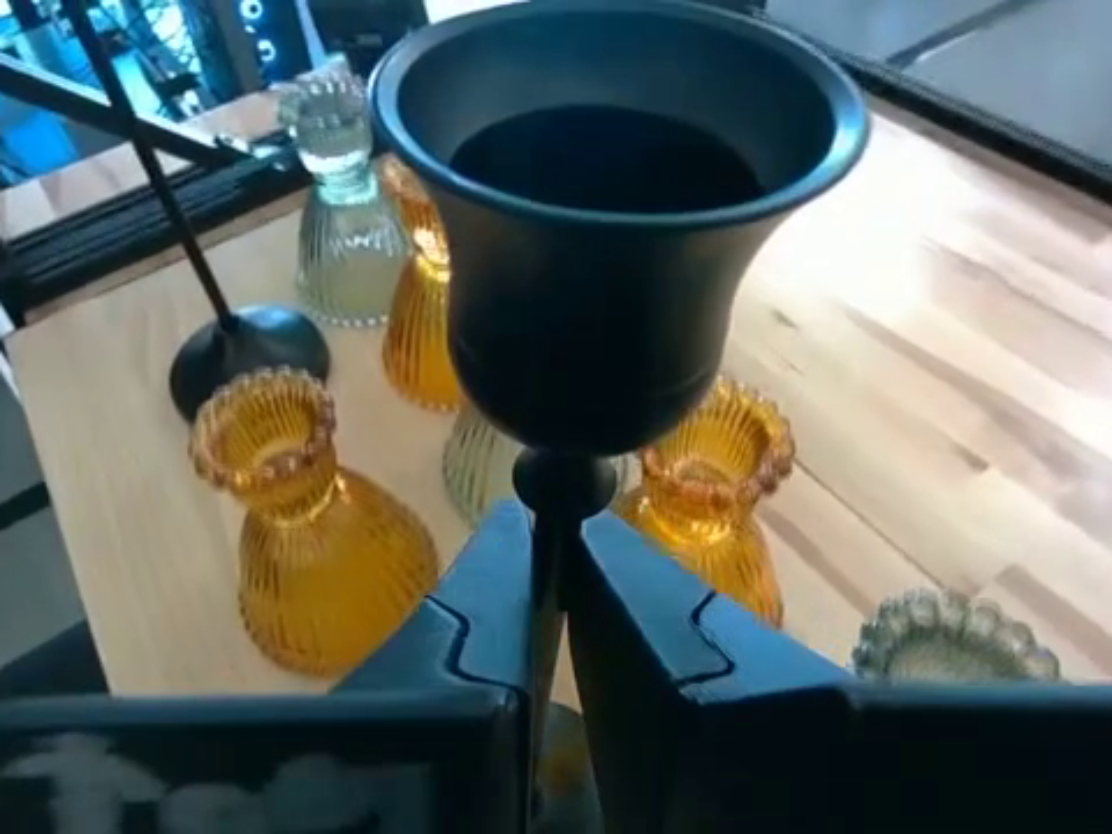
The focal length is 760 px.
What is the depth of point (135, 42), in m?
2.121
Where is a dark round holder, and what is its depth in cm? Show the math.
Pixel: (269, 337)
Opposite edges: (170, 378), (321, 331)
Span in the image = sqrt((321 - 170)^2 + (378 - 331)^2) = 158 px
Real span ≈ 6.6 cm
Depth = focal length * real span / span in the image = 760 * 6.6 / 158 = 31.7 cm
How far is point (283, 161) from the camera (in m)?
0.640
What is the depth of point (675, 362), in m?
0.082
